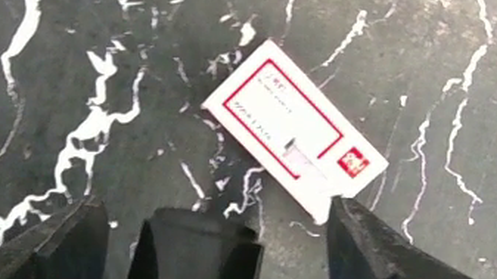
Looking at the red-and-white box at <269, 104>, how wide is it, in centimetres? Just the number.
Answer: 3.6
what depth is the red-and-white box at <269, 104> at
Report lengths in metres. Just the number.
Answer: 0.252
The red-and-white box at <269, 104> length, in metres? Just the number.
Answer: 0.068
